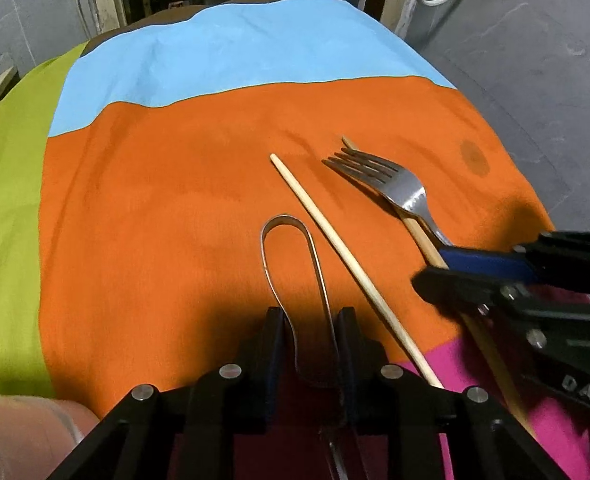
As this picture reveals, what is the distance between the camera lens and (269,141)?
0.532 ft

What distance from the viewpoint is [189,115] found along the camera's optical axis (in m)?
0.167

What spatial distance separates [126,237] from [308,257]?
91mm

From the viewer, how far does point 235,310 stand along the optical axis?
4.76 inches

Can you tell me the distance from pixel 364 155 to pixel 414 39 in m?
0.803

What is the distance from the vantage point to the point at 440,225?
0.147 metres

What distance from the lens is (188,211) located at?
13.8 cm

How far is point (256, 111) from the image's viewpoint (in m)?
0.172

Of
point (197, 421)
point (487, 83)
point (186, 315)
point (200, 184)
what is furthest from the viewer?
point (487, 83)

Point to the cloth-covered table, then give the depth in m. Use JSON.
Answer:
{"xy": [212, 65], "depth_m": 0.189}

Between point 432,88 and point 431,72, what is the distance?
0.035 m

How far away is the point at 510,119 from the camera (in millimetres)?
528

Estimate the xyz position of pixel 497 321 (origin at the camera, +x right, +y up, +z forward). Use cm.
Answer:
(8.1, -3.3, 9.2)

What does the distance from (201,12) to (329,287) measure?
31.7cm

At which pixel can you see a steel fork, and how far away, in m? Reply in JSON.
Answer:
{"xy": [391, 192], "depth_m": 0.140}

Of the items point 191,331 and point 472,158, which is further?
point 472,158

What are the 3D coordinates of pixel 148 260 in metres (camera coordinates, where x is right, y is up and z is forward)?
(-0.070, -0.010, 0.125)

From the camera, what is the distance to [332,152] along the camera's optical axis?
163mm

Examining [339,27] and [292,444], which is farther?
[339,27]
